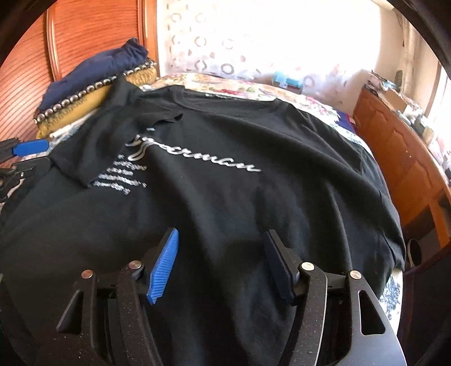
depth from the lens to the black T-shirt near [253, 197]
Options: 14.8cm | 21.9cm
14.8cm

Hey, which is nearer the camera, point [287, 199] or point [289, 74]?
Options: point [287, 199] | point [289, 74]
point [287, 199]

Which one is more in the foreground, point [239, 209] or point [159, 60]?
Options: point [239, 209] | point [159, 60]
point [239, 209]

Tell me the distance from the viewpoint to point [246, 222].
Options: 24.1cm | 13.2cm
13.2cm

